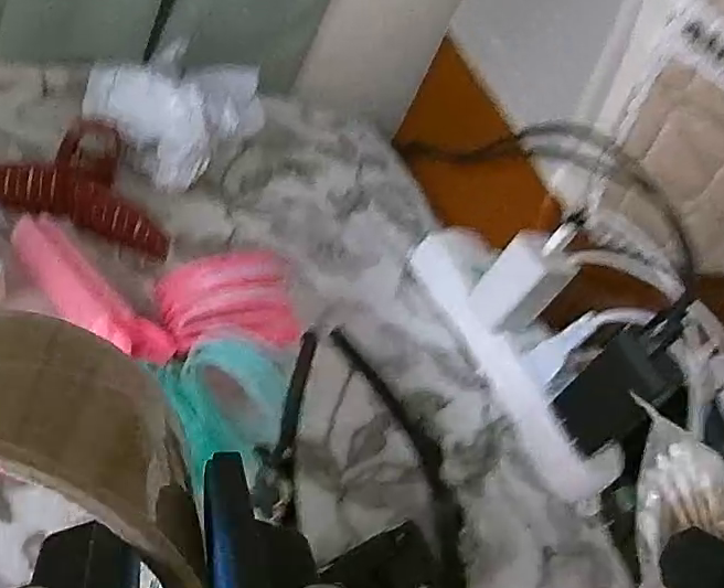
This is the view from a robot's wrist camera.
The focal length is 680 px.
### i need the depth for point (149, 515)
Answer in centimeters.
9.2 centimeters

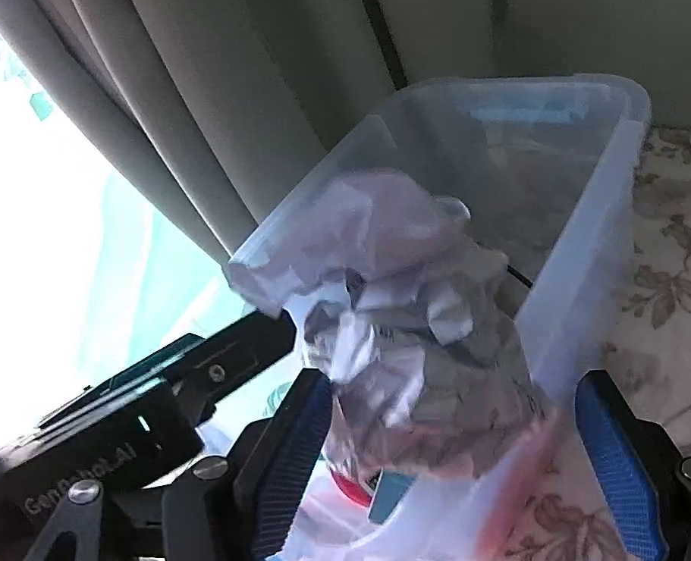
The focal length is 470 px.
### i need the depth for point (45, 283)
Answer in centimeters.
95.6 centimeters

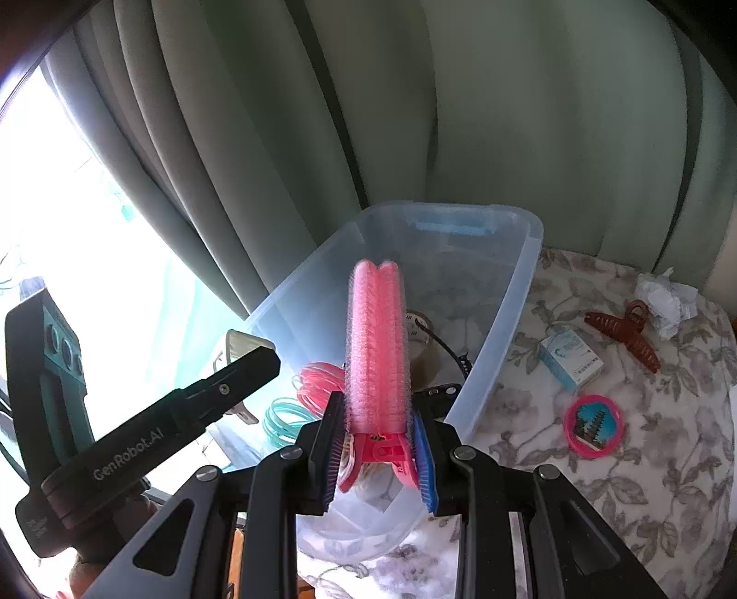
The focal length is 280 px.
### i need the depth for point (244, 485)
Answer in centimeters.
6.8 centimeters

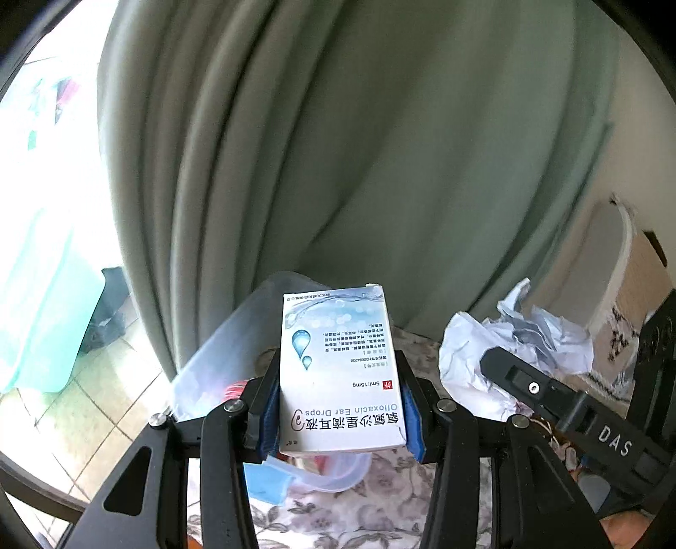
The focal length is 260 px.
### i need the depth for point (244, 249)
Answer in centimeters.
40.8 centimeters

